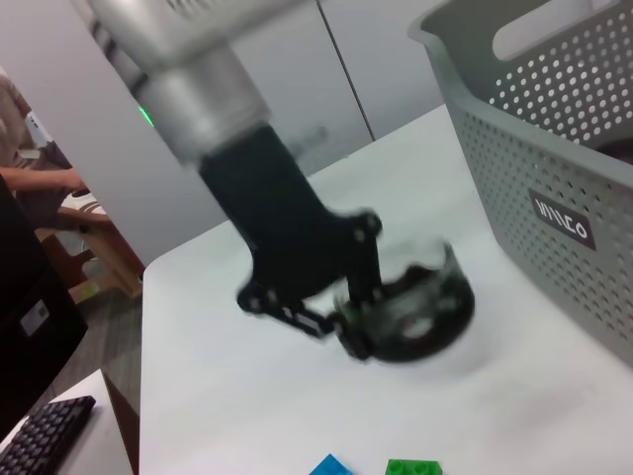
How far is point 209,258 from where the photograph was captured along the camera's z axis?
0.706 metres

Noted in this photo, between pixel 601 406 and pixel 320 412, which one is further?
pixel 320 412

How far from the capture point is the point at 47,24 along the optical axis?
0.713 meters

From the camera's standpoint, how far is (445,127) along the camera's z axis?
72.0 centimetres

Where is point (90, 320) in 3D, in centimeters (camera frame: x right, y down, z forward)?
(-91.8, 31.3, 238.8)

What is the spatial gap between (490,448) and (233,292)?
335 mm

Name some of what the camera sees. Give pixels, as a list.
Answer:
- cup [420, 312]

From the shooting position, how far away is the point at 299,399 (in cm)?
44.8

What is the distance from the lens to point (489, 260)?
48.3 centimetres

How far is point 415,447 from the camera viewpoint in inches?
14.56

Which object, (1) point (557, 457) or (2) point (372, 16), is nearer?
(1) point (557, 457)

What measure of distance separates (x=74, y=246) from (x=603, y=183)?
2581 mm

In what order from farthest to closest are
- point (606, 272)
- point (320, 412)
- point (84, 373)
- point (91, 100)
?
point (84, 373), point (91, 100), point (320, 412), point (606, 272)

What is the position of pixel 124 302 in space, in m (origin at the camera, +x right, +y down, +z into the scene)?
(-0.786, 0.242, 2.384)

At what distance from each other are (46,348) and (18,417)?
0.099 m

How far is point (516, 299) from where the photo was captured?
43.6cm

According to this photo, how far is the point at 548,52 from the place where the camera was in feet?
1.555

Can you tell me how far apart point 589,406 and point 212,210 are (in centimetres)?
61.2
